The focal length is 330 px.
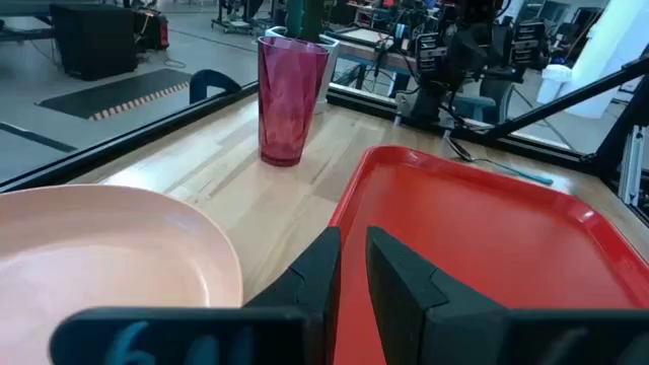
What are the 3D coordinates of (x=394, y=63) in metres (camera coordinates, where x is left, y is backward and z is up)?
(-0.353, -1.699, 0.634)

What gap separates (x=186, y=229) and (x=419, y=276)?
11.19 inches

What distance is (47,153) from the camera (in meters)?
1.824

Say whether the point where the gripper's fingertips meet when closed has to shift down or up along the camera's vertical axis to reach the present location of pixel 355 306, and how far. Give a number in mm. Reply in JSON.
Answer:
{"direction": "down", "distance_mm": 83}

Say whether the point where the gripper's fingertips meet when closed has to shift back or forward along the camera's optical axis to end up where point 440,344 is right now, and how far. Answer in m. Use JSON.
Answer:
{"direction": "back", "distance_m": 0.054}

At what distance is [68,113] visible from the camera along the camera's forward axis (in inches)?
90.13

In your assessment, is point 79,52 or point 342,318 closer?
point 342,318

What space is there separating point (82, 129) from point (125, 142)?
219.7 centimetres

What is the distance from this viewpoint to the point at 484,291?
0.322 metres

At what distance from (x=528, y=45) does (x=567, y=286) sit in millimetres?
359

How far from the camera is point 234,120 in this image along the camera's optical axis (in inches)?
22.52

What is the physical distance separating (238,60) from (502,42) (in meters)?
4.065

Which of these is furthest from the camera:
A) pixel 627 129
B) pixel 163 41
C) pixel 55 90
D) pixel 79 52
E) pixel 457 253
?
pixel 163 41

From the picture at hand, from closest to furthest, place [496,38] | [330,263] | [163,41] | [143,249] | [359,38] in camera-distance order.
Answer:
[330,263]
[143,249]
[496,38]
[359,38]
[163,41]

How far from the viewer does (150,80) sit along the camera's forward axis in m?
3.133

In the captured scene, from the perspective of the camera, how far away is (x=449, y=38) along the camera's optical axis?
0.515 metres

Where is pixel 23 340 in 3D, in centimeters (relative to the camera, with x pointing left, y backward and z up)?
(19.4, -20.9, -9.9)

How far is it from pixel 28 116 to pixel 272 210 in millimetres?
2653

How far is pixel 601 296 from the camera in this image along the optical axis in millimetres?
345

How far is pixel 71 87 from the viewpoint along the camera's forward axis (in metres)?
2.679

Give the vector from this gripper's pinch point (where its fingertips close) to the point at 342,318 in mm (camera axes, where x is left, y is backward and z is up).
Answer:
(-2, -154, -88)

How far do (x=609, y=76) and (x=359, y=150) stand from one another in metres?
0.494

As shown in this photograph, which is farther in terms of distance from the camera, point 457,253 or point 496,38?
point 496,38

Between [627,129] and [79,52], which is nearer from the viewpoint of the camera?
[627,129]

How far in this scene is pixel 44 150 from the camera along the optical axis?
184.9 centimetres

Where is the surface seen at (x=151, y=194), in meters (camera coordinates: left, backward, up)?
(0.163, -0.304, -0.008)

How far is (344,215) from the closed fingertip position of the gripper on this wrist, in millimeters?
249
